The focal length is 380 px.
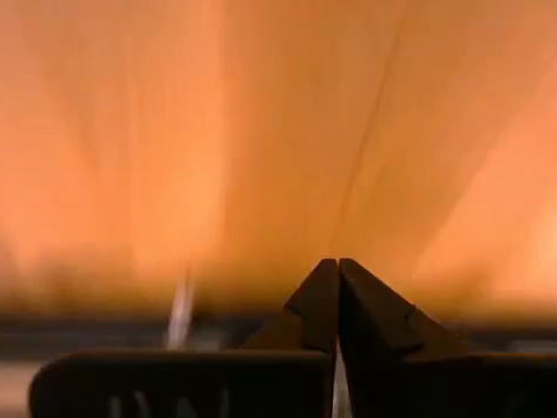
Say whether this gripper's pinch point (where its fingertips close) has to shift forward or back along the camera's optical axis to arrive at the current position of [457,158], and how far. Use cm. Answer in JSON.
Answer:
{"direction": "forward", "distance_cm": 2.1}

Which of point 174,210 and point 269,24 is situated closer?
point 269,24

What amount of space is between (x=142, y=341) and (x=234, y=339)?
0.057 metres

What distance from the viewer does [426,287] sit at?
20.4cm

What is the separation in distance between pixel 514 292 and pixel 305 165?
164 millimetres

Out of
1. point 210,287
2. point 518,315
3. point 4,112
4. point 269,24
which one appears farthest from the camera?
point 518,315

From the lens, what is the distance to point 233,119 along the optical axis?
0.386ft

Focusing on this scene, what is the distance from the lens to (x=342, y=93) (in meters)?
0.109

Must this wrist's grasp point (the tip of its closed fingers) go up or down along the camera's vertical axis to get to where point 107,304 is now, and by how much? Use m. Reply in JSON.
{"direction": "down", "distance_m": 0.033}

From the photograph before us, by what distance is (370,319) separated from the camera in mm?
71

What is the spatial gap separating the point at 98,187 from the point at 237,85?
0.069 m

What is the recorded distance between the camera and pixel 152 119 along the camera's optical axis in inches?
4.66

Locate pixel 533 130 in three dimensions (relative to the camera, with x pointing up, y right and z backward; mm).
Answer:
(26, 85, -120)

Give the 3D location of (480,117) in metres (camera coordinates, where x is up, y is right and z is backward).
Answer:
(0.029, 0.065, -0.116)

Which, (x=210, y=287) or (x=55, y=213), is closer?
(x=55, y=213)

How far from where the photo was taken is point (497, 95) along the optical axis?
0.360ft

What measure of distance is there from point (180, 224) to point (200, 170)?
0.112ft

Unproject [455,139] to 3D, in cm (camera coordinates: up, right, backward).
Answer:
(2.3, 6.0, -12.3)

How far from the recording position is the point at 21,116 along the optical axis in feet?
0.389

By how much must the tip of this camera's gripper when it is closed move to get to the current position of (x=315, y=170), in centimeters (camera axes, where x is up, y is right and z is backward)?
(3.4, -0.4, -2.5)

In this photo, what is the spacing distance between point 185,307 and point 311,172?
0.417ft

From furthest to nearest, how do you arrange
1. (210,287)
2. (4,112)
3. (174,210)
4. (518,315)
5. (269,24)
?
(518,315)
(210,287)
(174,210)
(4,112)
(269,24)

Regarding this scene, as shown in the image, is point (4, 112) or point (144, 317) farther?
point (144, 317)

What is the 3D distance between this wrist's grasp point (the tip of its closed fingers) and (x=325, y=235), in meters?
0.057

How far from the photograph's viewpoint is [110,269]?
0.612 ft

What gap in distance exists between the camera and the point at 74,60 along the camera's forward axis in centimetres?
10.4

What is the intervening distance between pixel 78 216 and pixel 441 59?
0.469 ft
